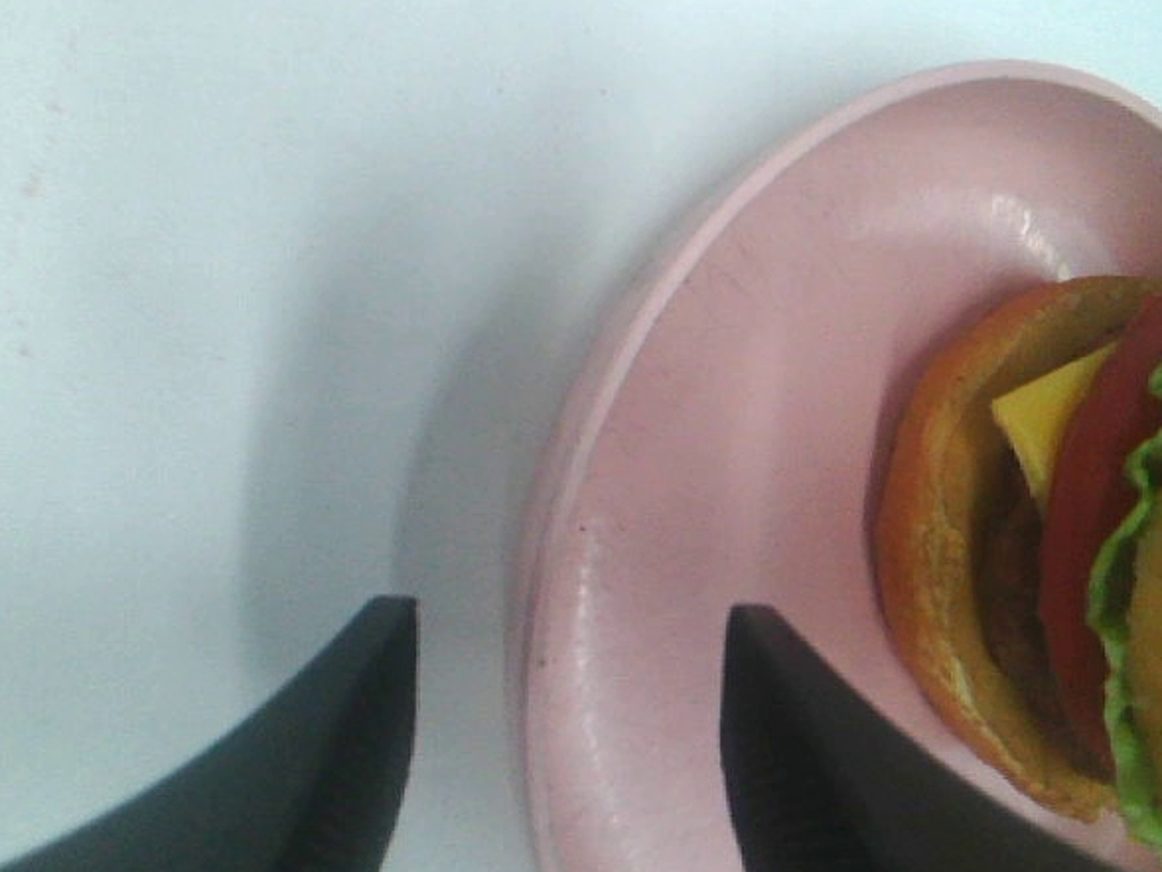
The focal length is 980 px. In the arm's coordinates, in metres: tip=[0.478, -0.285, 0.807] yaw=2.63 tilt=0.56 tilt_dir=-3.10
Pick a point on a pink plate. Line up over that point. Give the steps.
Pink plate: pixel (740, 474)
Going straight down, the gripper lands at: (451, 591)
Offset right in the image ≈ 0.054 m
Offset up in the image ≈ 0.016 m
Image right, in the arm's axes = (cos(yaw), sin(yaw)) = (cos(2.63), sin(2.63)) = (-0.872, 0.490)
Image up, in the arm's axes = (-sin(yaw), cos(yaw)) = (-0.490, -0.872)
Move = offset right · image right + offset up · image up = 0.054 · (-0.872, 0.490) + 0.016 · (-0.490, -0.872) = (-0.055, 0.013) m
Target = tip + move = (0.478, -0.285) + (-0.055, 0.013) = (0.423, -0.272) m
Length of the move = √((-0.055)² + 0.013²) = 0.057 m
Already lined up (within 0.02 m)? 0.057 ≥ 0.02, so no
